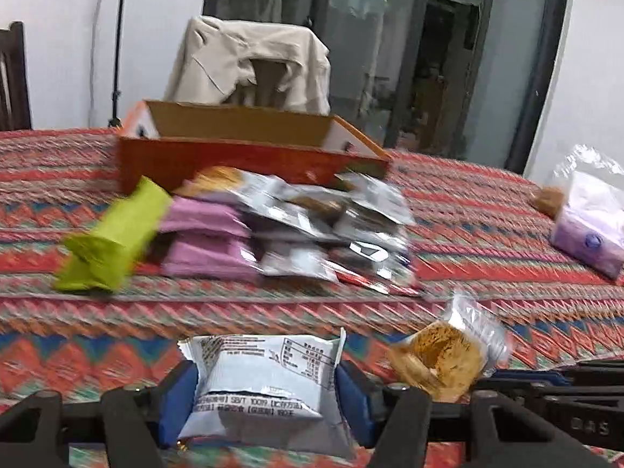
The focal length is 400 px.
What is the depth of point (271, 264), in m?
0.335
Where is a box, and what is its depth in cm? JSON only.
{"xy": [168, 141], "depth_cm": 41.5}
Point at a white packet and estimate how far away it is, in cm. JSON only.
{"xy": [264, 389], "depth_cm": 12.9}
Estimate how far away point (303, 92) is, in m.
1.286
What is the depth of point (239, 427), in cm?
12.7
